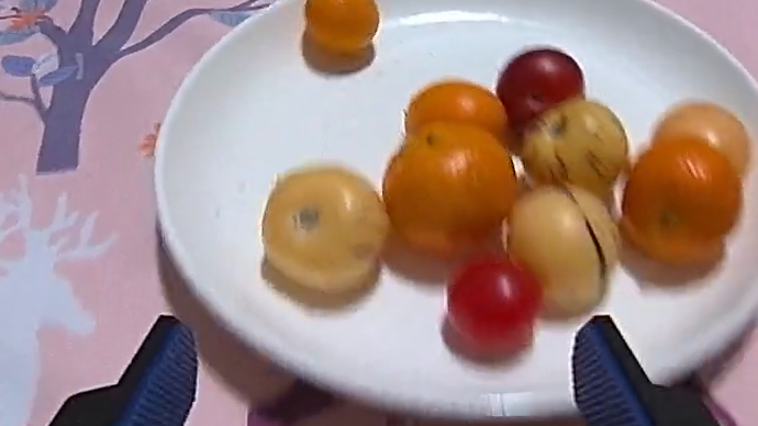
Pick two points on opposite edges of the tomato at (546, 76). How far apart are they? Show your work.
Actual size: about 3.5 cm
Edges: (502, 101), (575, 61)
Size in the image = sqrt((575 - 502)^2 + (101 - 61)^2) = 83 px
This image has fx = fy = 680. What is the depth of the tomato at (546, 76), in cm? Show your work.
Distance from the camera = focal length * actual size / size in the image = 680 * 3.5 / 83 = 28.7 cm
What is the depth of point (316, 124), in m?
0.30
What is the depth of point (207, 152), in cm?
27.3
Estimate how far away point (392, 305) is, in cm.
23.0
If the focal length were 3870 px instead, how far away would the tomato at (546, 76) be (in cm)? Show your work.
Distance from the camera = focal length * actual size / size in the image = 3870 * 3.5 / 83 = 163.2 cm
